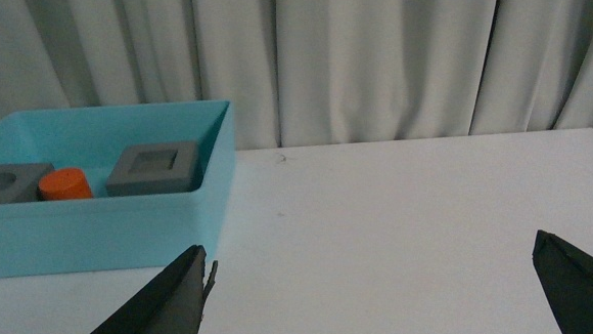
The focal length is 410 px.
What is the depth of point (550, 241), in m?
0.095
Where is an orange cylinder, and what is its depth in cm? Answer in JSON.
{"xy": [64, 183], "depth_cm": 45.1}
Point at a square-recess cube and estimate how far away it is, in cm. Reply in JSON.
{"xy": [164, 167], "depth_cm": 48.4}
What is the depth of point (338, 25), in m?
0.567
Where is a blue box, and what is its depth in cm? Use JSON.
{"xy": [32, 244], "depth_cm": 41.4}
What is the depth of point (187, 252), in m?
0.094
